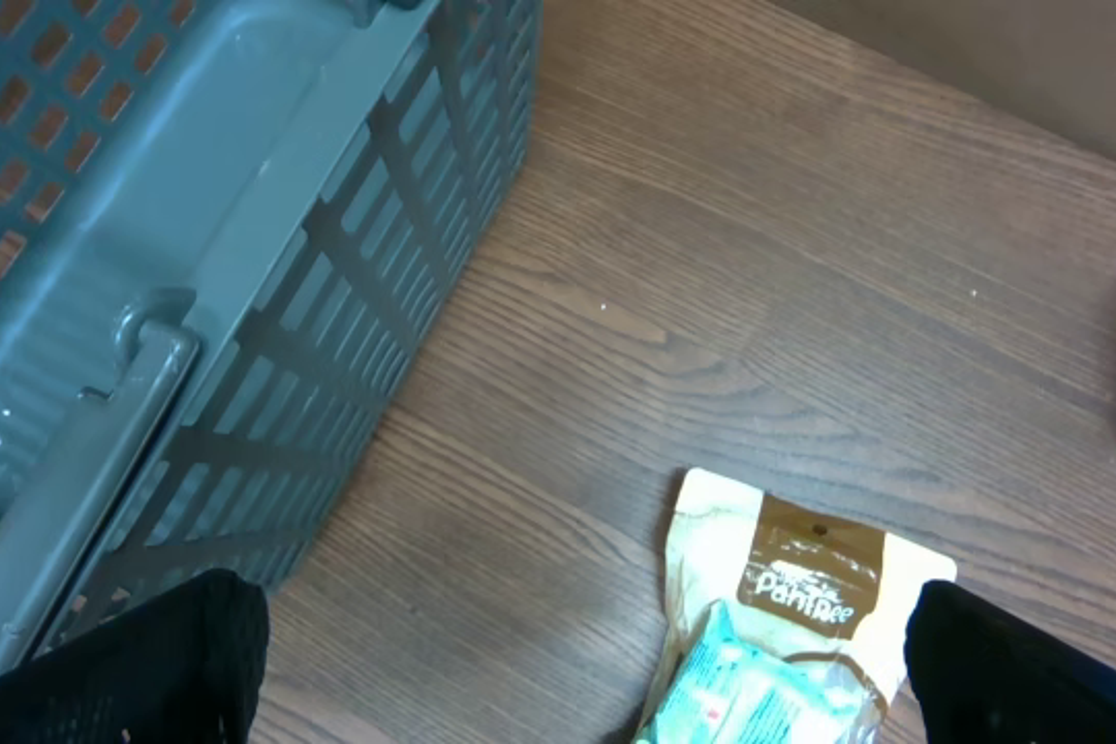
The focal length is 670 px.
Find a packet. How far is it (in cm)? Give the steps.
Position in the image: (794, 581)
Edges: (667, 605), (900, 684)
Size in pixels = sqrt((900 - 667)^2 + (684 - 605)^2) = 246 px
Physical size: about 12.7 cm
Distance from the camera = focal length * physical size / size in pixels = 670 * 12.7 / 246 = 34.6 cm
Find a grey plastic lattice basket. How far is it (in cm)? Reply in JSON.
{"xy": [215, 172], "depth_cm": 42.0}
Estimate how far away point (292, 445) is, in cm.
25.4
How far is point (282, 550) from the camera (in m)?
0.315
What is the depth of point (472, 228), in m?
0.364
